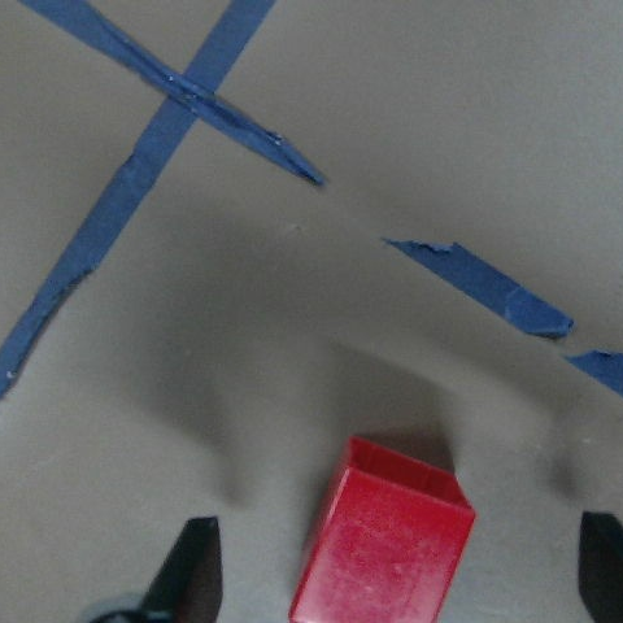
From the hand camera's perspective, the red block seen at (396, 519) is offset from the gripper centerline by 15 millimetres up.
